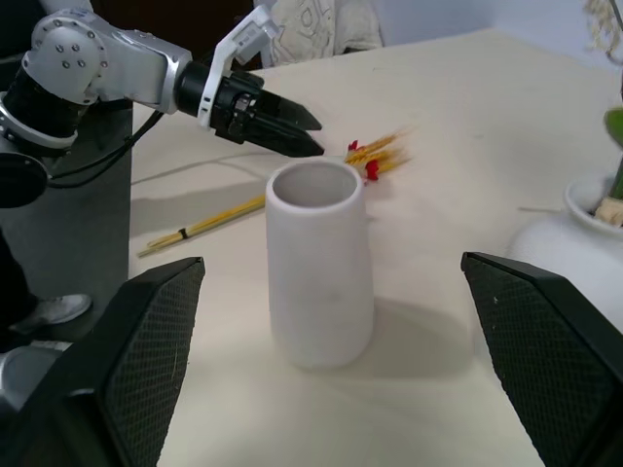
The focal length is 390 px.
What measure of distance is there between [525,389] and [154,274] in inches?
3.07

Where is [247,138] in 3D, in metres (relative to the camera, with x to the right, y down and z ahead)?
(-0.053, -0.086, 0.347)

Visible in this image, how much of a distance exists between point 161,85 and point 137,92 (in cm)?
2.2

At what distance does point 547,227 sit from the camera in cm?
22.3

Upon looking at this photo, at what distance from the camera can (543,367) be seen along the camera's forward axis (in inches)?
2.73

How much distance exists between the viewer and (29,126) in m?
0.325

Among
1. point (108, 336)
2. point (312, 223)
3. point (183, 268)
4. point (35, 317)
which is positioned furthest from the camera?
point (35, 317)

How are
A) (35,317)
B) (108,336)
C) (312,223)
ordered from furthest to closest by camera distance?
(35,317) → (312,223) → (108,336)

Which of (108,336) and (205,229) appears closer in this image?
(108,336)

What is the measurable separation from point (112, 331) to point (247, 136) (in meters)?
0.301

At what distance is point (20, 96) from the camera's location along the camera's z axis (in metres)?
0.312

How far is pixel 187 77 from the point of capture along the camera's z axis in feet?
1.091

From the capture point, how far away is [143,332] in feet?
0.211

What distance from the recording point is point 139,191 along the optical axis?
0.454 meters

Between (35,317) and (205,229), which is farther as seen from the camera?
(35,317)

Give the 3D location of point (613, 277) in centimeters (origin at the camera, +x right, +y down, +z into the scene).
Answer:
(15.7, 2.3, 19.2)

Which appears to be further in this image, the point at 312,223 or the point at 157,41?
the point at 157,41

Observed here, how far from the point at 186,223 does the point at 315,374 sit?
0.715 ft

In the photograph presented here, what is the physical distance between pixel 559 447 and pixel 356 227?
0.160 metres

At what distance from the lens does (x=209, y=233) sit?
0.392 metres

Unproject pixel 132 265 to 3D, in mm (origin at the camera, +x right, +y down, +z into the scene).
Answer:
(-166, 31, 367)

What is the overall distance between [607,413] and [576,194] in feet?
0.630

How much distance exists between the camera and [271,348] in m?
0.291
